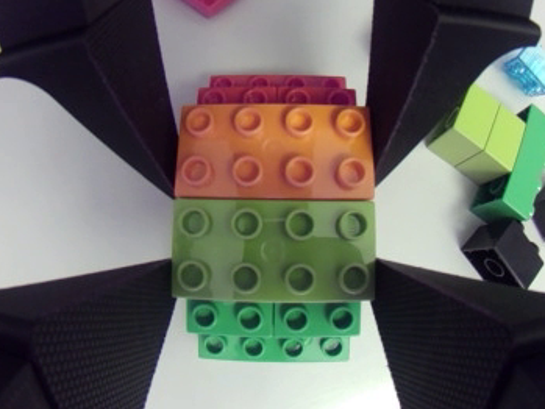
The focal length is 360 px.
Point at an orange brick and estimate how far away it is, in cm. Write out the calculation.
Position in the image: (263, 152)
Endpoints: (178, 152), (370, 152)
Apparent size = 370 - 178 = 192 px
Real size ≈ 6.8 cm
Depth = focal length × real size / apparent size = 360 × 6.8 / 192 = 12.8 cm
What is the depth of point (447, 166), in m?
0.177
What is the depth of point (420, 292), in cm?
7.9
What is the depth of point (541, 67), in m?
0.164
